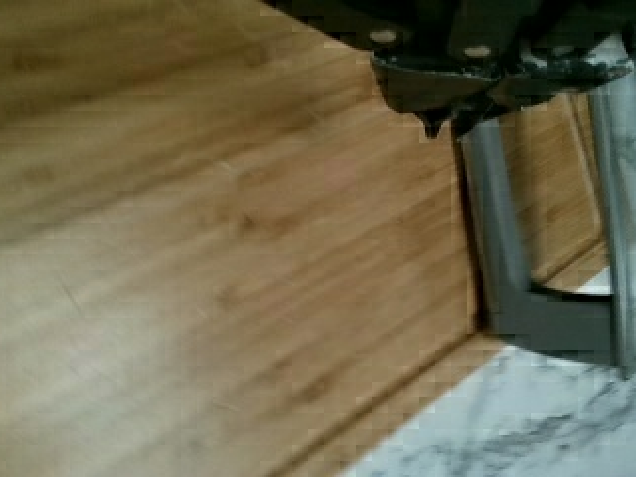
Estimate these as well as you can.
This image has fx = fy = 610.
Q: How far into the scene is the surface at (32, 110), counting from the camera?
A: Somewhere near 20.4 centimeters.
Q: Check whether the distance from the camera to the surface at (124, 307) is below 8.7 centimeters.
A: No
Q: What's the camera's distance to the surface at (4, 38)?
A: I'd estimate 20.1 centimeters.
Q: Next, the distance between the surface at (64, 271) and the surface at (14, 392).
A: roughly 4.0 centimeters
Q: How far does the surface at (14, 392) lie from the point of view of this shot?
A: 19.8 centimeters.
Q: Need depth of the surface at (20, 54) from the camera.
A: Around 20.3 centimeters.
